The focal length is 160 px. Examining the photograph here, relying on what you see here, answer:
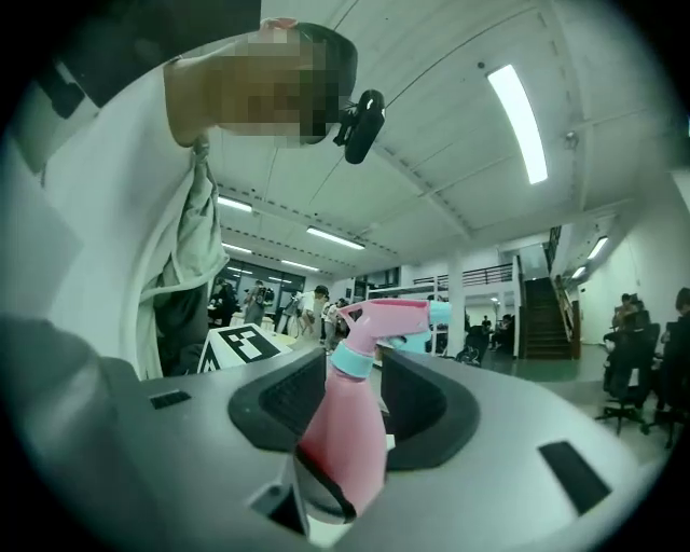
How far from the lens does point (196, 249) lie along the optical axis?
0.571 feet

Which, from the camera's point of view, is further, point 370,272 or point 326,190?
point 370,272

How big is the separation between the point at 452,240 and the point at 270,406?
12.028ft

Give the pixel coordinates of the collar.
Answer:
(352, 361)

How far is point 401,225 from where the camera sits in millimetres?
2851

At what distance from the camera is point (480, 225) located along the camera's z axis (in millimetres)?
2392

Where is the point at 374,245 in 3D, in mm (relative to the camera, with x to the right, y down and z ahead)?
(591, -626, 3735)

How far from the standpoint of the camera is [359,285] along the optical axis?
15.802 feet

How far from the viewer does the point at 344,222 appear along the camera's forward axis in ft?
9.846

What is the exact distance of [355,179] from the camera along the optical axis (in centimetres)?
195.7

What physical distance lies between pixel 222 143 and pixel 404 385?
2.643 meters

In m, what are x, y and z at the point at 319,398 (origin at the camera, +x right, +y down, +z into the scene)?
(-0.020, 0.087, 0.095)

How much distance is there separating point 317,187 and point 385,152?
42.68 inches

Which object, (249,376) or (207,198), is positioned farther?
(207,198)

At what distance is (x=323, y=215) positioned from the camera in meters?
2.839

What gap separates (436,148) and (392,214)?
1.293 m

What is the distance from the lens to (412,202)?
2200 millimetres
